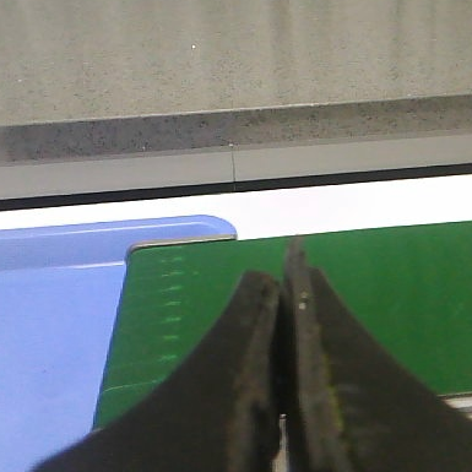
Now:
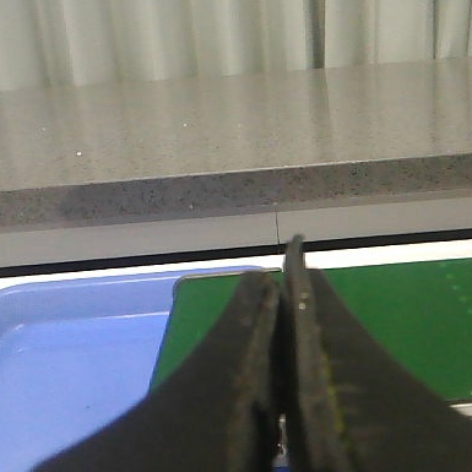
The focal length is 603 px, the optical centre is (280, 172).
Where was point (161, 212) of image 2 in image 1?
[112, 153]
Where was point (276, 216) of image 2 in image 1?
[232, 156]
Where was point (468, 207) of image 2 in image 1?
[425, 148]
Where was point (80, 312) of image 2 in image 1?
[31, 262]
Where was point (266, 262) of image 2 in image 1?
[222, 208]
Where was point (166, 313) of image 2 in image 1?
[120, 263]
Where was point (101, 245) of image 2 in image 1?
[50, 185]
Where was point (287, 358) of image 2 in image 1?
on the gripper
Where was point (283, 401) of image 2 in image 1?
on the gripper
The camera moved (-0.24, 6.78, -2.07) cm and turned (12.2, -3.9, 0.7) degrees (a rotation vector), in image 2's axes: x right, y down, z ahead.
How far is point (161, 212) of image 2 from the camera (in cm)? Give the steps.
Same point in image 1: (112, 153)
Lens distortion: small
Without the rotation = (112, 153) rotated by (-12.2, 3.9, -0.7) degrees = (154, 284)
Shift in y = 284 - 212 = 72 px
Pixels from centre = 284 - 172 = 112 px
Depth = (focal length * move down - pixels from centre * move ahead) / shift = (603 * 6.78 - 112 * (-2.07)) / 72 = (4088.34 - (-231.84)) / 72 = 4320.18 / 72 = 60.0 cm
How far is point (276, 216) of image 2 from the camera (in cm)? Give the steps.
Same point in image 1: (232, 156)
Lens distortion: small
Without the rotation = (232, 156) rotated by (-12.2, 3.9, -0.7) degrees = (273, 286)
Shift in y = 286 - 216 = 70 px
Pixels from centre = 286 - 172 = 114 px
Depth = (focal length * move down - pixels from centre * move ahead) / shift = (603 * 6.78 - 114 * (-2.07)) / 70 = (4088.34 - (-235.98)) / 70 = 4324.32 / 70 = 61.8 cm
